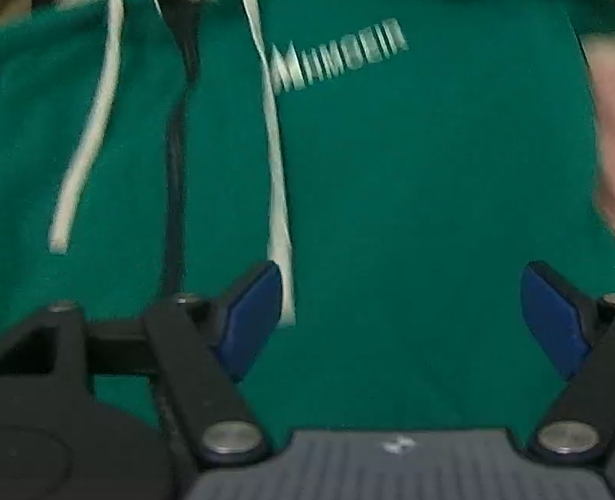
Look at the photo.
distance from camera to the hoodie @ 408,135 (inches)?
Roughly 12.0in.

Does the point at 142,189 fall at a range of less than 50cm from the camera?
Yes.

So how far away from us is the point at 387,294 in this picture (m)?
I'd say 0.262m.

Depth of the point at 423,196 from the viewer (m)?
0.281m or so.

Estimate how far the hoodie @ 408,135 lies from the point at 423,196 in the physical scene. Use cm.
My estimate is 4.3cm.

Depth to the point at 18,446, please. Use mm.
58mm, roughly.

